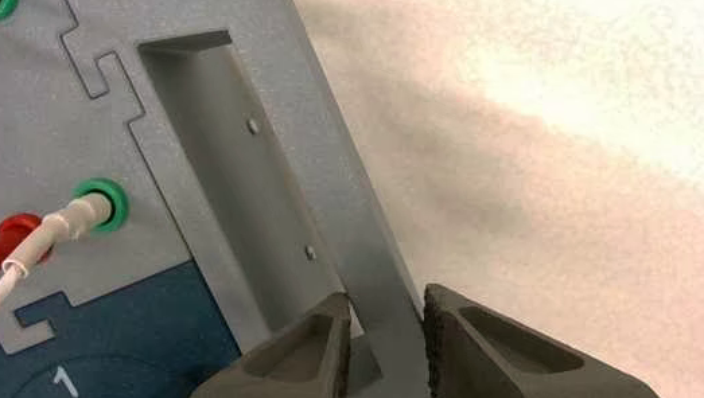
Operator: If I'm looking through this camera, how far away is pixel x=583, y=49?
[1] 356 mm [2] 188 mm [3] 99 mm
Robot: 2
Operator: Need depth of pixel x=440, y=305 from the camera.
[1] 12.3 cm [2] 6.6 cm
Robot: 1
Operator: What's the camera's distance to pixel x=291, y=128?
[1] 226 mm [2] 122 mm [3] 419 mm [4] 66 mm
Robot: 2
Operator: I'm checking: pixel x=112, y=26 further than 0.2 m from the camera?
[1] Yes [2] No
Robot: 2
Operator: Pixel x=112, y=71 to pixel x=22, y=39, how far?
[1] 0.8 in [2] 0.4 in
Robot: 1
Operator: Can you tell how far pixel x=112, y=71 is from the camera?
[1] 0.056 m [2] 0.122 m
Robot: 2
